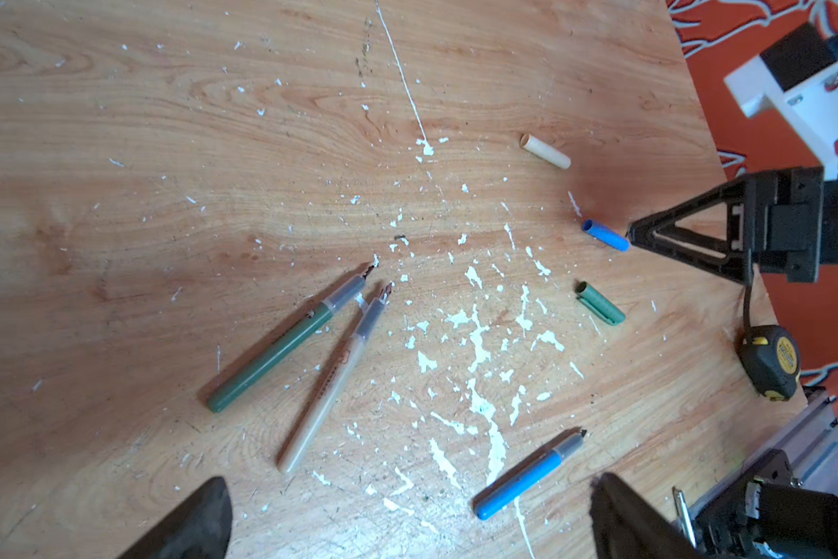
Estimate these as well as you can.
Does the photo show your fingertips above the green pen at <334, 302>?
no
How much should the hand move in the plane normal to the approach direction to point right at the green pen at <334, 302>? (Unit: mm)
left by 43 mm; down by 25 mm
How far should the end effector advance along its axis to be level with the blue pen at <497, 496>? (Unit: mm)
102 mm
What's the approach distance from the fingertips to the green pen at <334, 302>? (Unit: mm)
142 mm
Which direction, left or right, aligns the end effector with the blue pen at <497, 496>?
right
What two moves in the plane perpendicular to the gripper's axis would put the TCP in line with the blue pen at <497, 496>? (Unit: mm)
right by 65 mm; down by 146 mm
